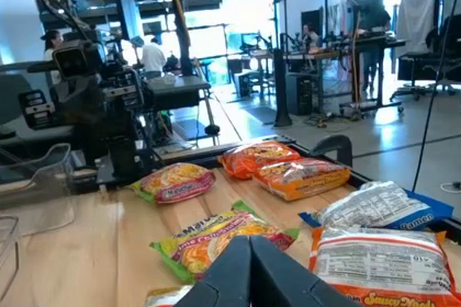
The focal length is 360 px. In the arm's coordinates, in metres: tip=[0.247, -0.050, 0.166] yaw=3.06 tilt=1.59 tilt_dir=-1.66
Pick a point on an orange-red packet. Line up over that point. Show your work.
Orange-red packet: pixel (385, 266)
Spot straight below the gripper: below the picture
Error right in the picture ~ 0.128 m
Error up in the picture ~ 0.182 m
Picture right, in the arm's axes = (cos(yaw), sin(yaw)) = (cos(3.06), sin(3.06)) = (-0.997, 0.082)
Picture up, in the arm's axes = (-sin(yaw), cos(yaw)) = (-0.082, -0.997)
Move = error right * picture right + error up * picture up = 0.128 * (-0.997, 0.082) + 0.182 * (-0.082, -0.997) = (-0.143, -0.171) m
Target = tip + move = (0.247, -0.050) + (-0.143, -0.171) = (0.104, -0.221) m
Length of the move = sqrt((-0.143)**2 + (-0.171)**2) = 0.223 m
Lined up already (within 0.02 m)? 0.223 >= 0.02, so no
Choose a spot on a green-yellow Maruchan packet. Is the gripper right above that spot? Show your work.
Green-yellow Maruchan packet: pixel (190, 250)
Spot straight below the gripper: below the picture
Error right in the picture ~ -0.057 m
Error up in the picture ~ 0.261 m
Picture right, in the arm's axes = (cos(yaw), sin(yaw)) = (cos(3.06), sin(3.06)) = (-0.997, 0.082)
Picture up, in the arm's axes = (-sin(yaw), cos(yaw)) = (-0.082, -0.997)
Move = error right * picture right + error up * picture up = -0.057 * (-0.997, 0.082) + 0.261 * (-0.082, -0.997) = (0.035, -0.265) m
Target = tip + move = (0.247, -0.050) + (0.035, -0.265) = (0.282, -0.315) m
Length of the move = sqrt(0.035**2 + (-0.265)**2) = 0.267 m
Lined up (within 0.02 m)? 0.267 >= 0.02, so no
